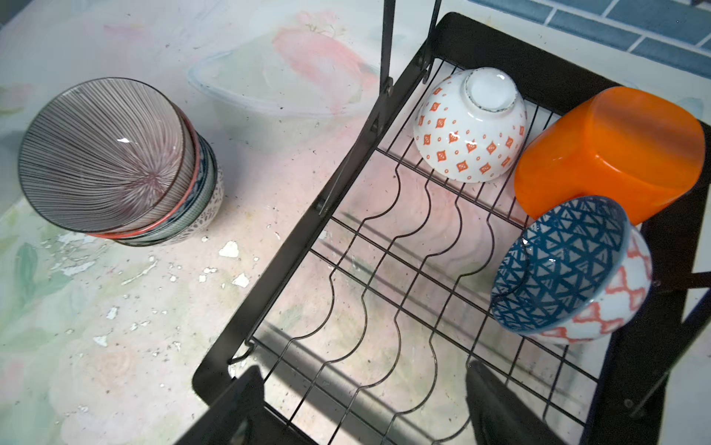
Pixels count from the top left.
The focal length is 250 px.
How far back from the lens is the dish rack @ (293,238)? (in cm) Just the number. 20.8
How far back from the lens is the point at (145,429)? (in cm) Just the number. 22.7
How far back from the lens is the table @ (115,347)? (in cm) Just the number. 24.6
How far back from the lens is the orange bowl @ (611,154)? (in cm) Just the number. 18.6
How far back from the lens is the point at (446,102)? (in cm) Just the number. 23.9
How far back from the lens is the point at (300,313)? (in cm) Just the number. 25.3
